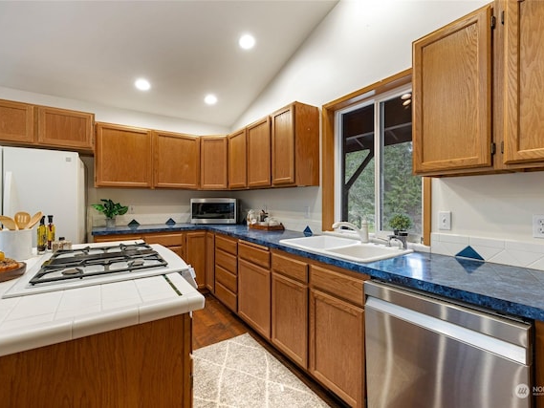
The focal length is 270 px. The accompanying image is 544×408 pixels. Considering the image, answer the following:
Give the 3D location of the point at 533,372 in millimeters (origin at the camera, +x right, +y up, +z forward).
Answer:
(890, -573, 895)

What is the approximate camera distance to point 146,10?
7.67 feet

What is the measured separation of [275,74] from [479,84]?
2.46 metres

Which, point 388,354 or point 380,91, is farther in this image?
point 380,91

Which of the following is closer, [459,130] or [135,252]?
[459,130]

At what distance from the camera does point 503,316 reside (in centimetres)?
94

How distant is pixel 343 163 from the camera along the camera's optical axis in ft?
8.65

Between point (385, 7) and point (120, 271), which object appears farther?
point (385, 7)

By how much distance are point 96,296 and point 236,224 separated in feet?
9.51

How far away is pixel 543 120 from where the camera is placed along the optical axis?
107 cm

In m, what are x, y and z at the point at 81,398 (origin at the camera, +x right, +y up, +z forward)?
(-0.56, -0.57, 0.81)

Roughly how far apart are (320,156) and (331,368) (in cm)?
180

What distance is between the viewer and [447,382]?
3.50ft

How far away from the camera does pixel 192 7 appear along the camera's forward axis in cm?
238

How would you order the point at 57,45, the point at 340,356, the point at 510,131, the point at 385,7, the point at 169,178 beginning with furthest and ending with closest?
the point at 169,178
the point at 57,45
the point at 385,7
the point at 340,356
the point at 510,131

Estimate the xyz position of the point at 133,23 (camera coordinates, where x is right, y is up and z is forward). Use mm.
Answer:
(-1226, 1602, 2438)

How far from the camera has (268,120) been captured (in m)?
2.90

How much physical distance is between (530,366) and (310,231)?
198cm

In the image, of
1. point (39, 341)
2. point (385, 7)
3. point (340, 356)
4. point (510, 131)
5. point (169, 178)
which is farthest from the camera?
point (169, 178)

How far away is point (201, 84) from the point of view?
3.36 metres

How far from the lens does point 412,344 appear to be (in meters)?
1.18

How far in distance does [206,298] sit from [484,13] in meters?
3.61

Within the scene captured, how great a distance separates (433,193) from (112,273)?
6.22 feet
